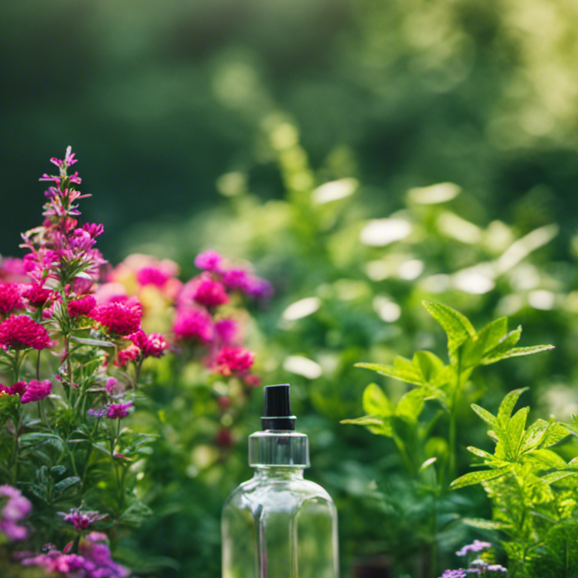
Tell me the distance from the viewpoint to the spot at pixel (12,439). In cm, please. The camera is 61.8 cm from the spot at pixel (12,439).
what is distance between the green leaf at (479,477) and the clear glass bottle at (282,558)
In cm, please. 11.9 cm
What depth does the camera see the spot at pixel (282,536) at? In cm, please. It's 63.1 cm away.
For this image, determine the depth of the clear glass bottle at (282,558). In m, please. 0.630 m.
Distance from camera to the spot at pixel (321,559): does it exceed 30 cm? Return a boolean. true
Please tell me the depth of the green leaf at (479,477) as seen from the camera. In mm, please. Maybe 595 mm.
